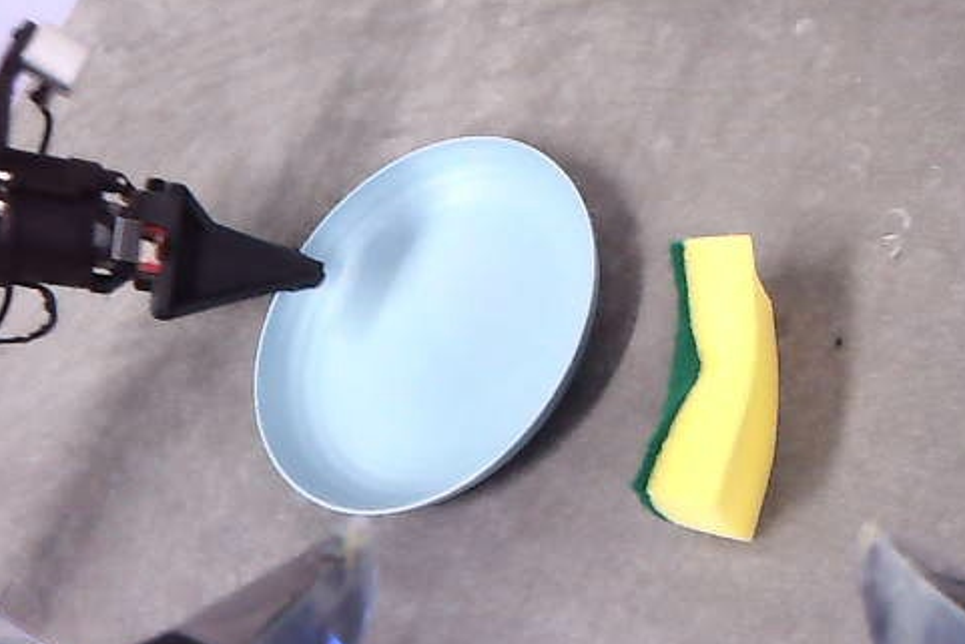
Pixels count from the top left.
Query: Are my finger tips less than 700 mm off from the plate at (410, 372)? (Y/N)
Result: Y.
Query: Is the sponge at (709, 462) less than 100 mm from where the fingers end? (Y/N)
Result: N.
